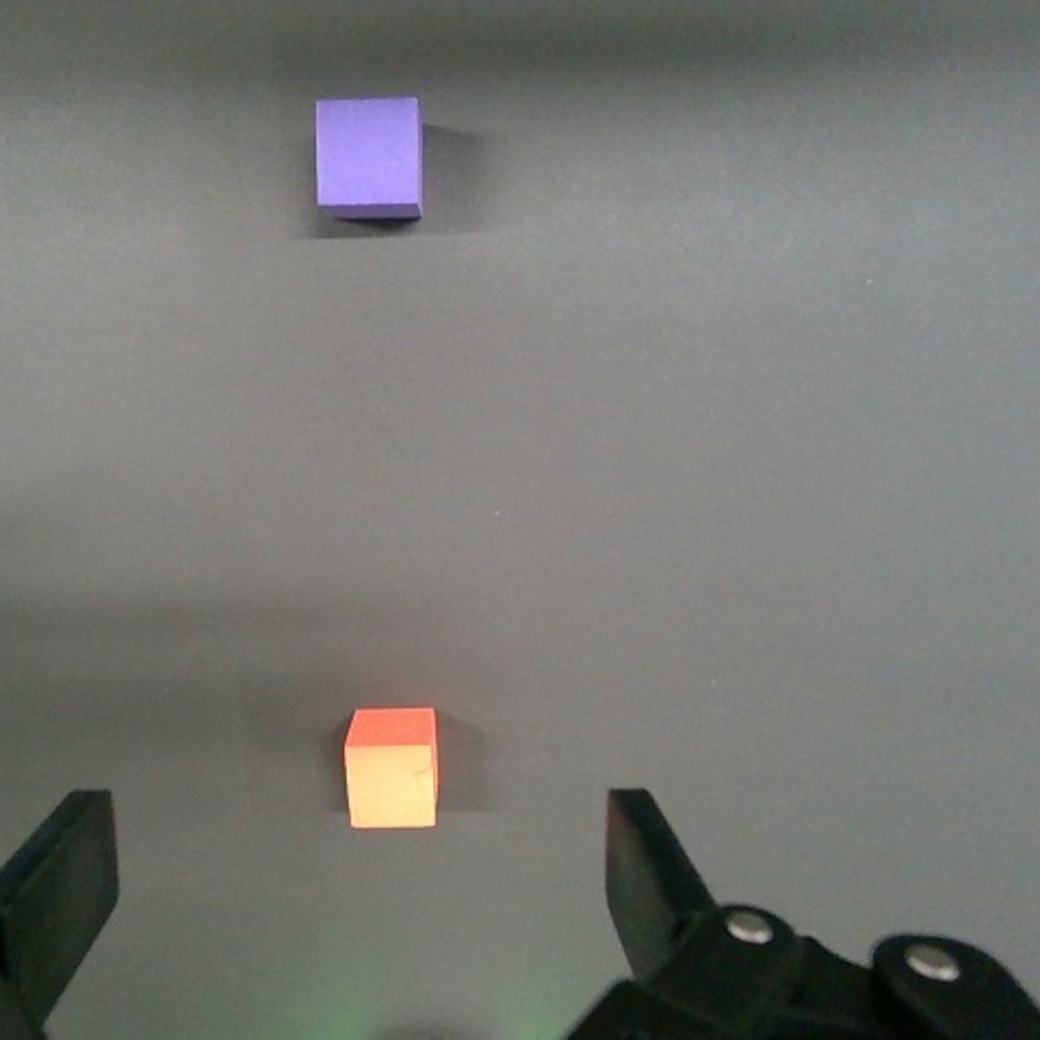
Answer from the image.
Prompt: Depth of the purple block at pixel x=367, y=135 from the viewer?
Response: 49.9 cm

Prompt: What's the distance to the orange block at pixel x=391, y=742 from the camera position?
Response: 58.7 cm

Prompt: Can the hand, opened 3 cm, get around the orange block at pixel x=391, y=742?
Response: nope

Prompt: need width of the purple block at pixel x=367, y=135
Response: 6.3 cm

